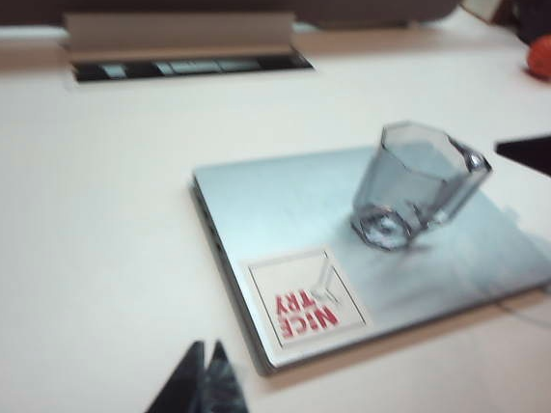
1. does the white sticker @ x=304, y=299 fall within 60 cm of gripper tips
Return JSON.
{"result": true}
